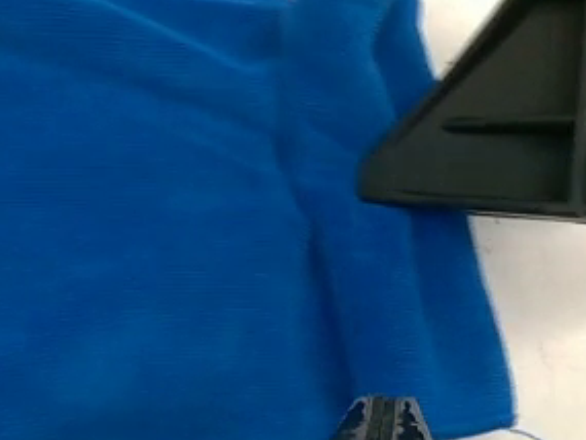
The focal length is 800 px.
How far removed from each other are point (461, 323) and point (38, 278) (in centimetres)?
12.3

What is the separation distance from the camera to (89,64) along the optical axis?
0.23 metres

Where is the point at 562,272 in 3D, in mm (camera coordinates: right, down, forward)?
(101, 19, 290)

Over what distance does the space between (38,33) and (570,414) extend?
20.4 cm

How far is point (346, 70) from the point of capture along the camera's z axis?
0.845ft

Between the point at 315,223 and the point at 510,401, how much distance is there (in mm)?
85

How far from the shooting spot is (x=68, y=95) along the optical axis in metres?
0.23

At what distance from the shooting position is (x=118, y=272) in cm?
21.9

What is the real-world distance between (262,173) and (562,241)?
12.3 centimetres

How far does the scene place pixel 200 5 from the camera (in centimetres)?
25.6

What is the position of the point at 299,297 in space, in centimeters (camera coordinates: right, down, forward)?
(0.2, 2.3, 23.7)

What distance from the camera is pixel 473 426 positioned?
0.24m

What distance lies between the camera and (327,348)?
23.4 centimetres

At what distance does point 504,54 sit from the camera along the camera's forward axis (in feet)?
0.70

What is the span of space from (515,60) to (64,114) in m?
0.12

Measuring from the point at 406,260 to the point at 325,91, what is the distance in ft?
0.19

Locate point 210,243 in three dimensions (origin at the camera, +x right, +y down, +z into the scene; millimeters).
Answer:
(-22, 7, 233)

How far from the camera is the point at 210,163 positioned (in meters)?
0.24
